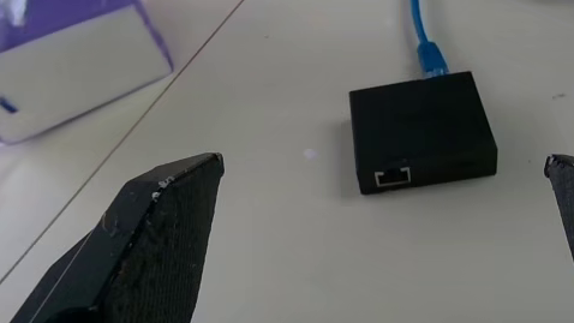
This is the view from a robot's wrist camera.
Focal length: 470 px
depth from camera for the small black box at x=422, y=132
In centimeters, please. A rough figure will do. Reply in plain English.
The small black box at x=422, y=132 sits 19 centimeters from the camera.

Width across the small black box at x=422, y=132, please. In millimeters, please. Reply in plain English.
To fit around the small black box at x=422, y=132, the fingers should spread 52 millimeters.

